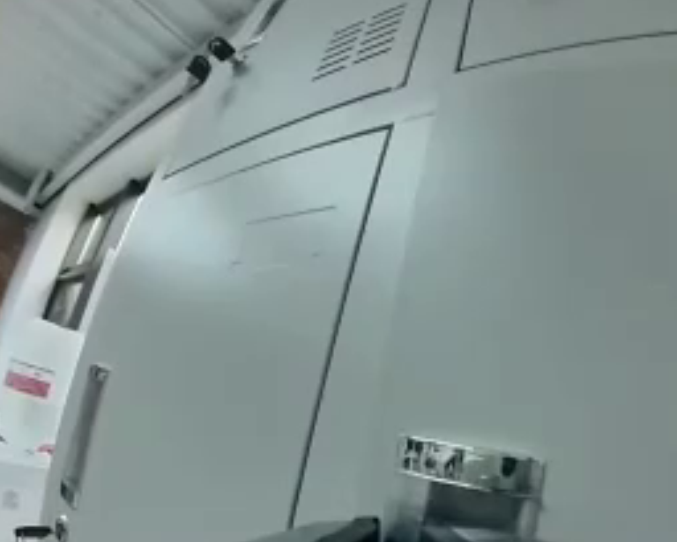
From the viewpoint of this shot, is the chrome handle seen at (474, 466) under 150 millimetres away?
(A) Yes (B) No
(A) Yes
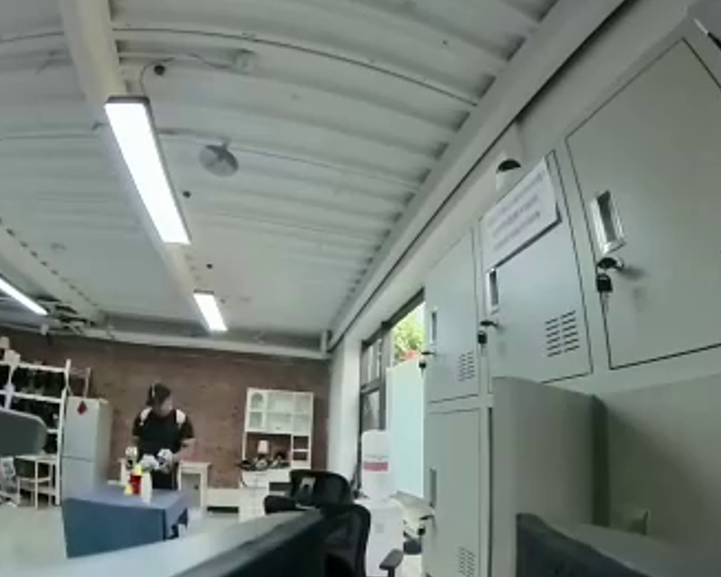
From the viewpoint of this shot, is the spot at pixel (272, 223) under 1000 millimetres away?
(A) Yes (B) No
(B) No
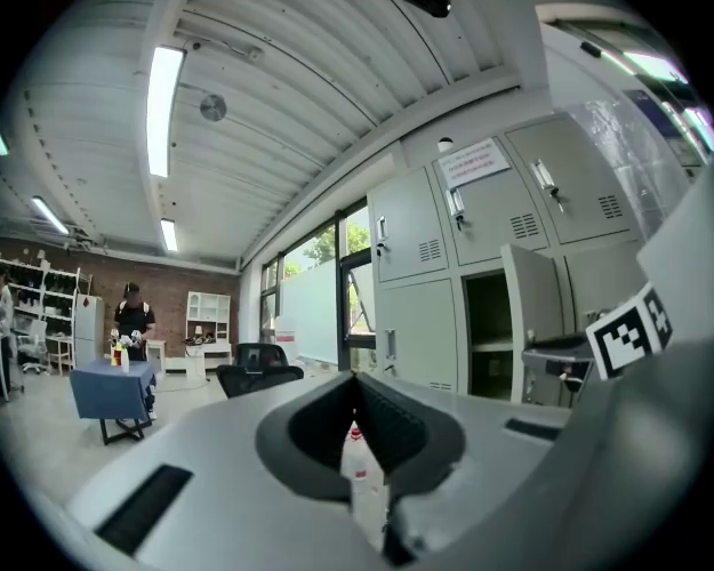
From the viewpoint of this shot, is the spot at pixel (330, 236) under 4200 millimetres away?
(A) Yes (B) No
(A) Yes
